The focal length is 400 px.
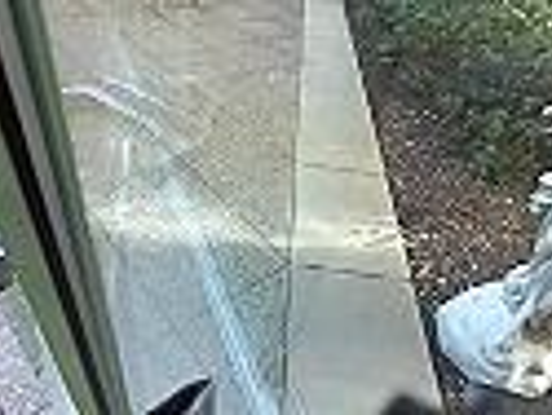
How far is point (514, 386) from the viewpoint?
43.39 inches

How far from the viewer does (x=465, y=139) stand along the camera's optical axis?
1992 millimetres

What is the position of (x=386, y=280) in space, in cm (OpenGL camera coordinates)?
(44.1, -29.1, -157.7)

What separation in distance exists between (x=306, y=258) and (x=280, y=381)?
0.46 metres

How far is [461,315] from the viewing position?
1323 mm

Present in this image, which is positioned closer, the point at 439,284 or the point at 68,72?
the point at 68,72

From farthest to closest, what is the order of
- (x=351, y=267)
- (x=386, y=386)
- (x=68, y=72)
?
(x=351, y=267), (x=386, y=386), (x=68, y=72)

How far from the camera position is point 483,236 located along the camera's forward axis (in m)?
1.68

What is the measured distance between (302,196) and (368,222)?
353 millimetres

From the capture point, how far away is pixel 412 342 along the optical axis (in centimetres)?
143.4

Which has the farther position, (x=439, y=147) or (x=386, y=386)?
(x=439, y=147)

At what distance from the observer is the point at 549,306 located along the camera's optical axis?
1.02 metres

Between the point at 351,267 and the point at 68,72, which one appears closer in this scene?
the point at 68,72

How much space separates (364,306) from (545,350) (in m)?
0.58

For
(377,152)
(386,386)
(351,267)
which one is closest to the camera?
(386,386)

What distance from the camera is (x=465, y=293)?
4.513 feet

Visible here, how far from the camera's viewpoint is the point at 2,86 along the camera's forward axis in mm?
200

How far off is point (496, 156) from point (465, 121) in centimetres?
23.7

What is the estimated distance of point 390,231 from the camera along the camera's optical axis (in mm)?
1745

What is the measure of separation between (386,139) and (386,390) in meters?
1.24

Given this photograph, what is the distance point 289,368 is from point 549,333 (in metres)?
0.76

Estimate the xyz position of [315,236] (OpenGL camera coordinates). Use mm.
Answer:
(153, -110, -1520)

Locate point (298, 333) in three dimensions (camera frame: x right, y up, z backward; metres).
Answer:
(0.067, -0.379, -1.197)
